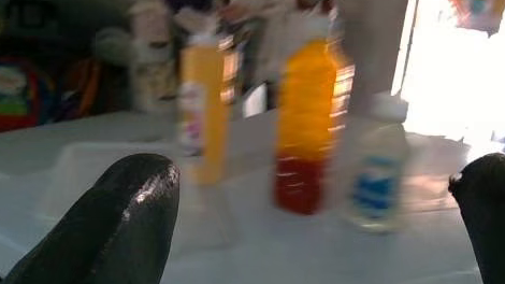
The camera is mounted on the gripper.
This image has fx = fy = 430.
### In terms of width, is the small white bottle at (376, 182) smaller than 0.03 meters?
No

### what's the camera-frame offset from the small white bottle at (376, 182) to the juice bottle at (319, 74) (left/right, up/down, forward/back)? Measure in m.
Left 0.055 meters, then up 0.102 meters, then back 0.006 meters

